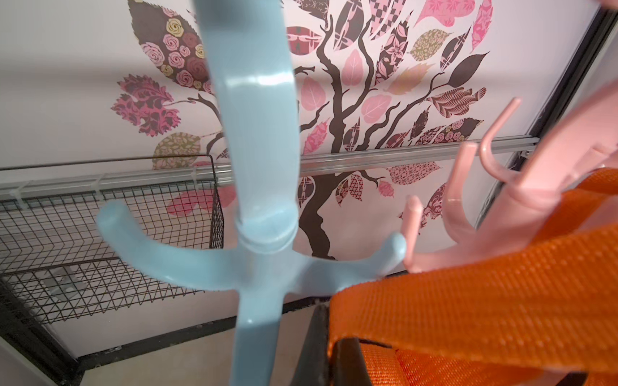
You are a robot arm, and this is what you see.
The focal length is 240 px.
Range to the point at <577, 82>? (in cm) -> It's roughly 54.7cm from the lens.
Report the depth value at the point at <413, 136>. (in cm) -> It's about 54.7cm away.
Which one is more in the foreground, the point at <342, 302> or the point at <167, 385>? -> The point at <342, 302> is nearer.
What's the depth of the point at <127, 18> in this frame? (in cm) -> Depth: 30.9cm.
